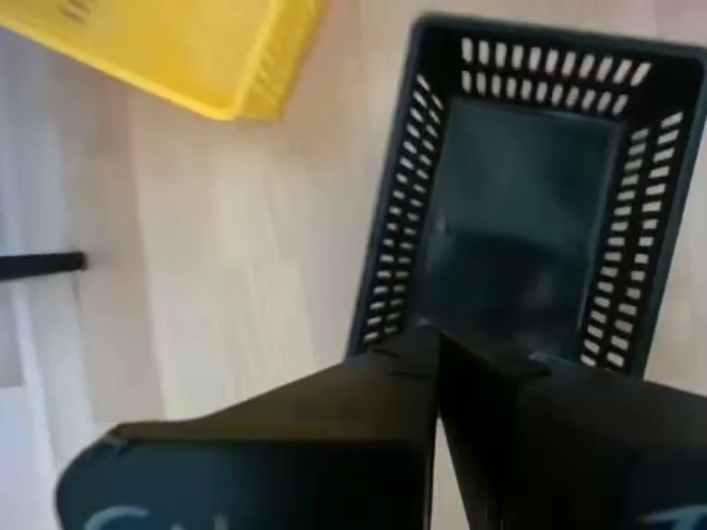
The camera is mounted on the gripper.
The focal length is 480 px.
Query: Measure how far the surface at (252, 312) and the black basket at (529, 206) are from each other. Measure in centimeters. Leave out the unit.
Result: 15.4
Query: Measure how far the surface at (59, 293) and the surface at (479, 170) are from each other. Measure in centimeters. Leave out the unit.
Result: 25.1
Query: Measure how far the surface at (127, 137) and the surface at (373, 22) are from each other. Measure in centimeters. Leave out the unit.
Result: 15.2
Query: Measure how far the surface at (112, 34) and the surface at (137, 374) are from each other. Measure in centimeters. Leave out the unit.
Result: 19.3
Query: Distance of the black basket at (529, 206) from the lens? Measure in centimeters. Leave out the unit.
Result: 22.4
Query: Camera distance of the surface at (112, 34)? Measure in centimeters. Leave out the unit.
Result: 27.9
